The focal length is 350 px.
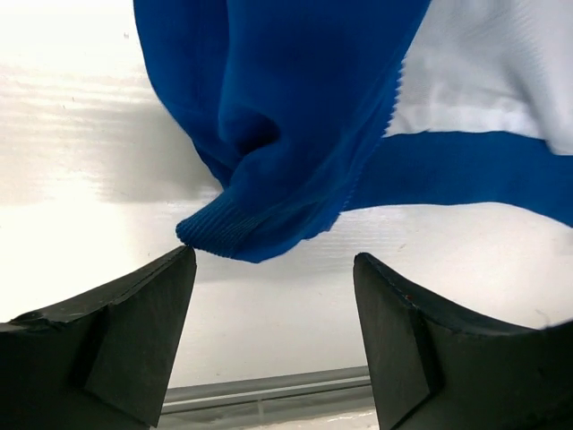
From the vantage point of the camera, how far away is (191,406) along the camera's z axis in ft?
0.825

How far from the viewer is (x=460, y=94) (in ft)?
0.545

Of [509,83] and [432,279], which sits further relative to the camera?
[432,279]

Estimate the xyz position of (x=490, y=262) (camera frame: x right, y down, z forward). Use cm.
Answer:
(14.0, 3.1, 24.0)

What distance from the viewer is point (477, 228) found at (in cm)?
22.2

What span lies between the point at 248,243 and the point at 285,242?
2.0cm

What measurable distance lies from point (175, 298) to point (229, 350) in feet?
0.390

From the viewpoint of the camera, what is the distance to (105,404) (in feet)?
0.262

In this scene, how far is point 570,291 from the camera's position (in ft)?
0.900

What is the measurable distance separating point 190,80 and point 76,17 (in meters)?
0.049

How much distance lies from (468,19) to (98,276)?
21.2 cm

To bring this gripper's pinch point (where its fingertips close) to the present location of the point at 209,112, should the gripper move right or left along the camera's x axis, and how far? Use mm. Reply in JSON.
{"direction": "left", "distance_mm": 23}

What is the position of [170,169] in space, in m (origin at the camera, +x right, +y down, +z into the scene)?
(-0.054, -0.023, 0.165)

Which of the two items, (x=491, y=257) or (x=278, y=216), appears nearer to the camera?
(x=278, y=216)

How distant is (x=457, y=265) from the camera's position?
235mm

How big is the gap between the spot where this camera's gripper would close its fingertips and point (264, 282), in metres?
0.064

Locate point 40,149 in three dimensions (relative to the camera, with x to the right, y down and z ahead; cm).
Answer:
(-10.5, -3.0, 14.9)

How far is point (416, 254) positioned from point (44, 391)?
0.204m

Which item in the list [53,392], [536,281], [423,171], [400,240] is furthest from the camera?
[536,281]

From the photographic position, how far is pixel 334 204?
176 mm

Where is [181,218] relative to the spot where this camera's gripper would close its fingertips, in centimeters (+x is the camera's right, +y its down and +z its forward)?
(-4.7, -1.7, 2.9)

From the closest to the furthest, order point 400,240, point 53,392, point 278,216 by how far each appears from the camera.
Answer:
1. point 53,392
2. point 278,216
3. point 400,240

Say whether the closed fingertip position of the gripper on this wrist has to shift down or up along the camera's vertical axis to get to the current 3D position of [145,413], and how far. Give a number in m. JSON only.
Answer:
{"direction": "down", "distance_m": 0.041}

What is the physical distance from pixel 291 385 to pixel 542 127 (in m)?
0.229

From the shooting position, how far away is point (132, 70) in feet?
0.465

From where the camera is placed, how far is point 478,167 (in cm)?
18.5
